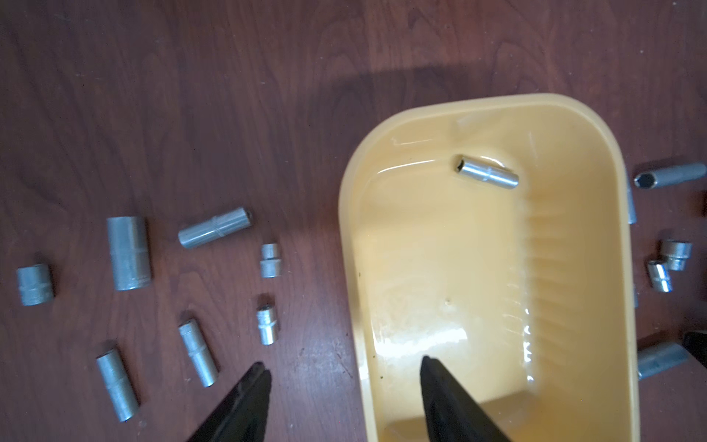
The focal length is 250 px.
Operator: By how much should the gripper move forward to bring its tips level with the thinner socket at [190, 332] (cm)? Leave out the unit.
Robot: 6.5
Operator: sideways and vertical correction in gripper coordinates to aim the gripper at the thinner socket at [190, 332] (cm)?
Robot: left 11.4 / down 5.6
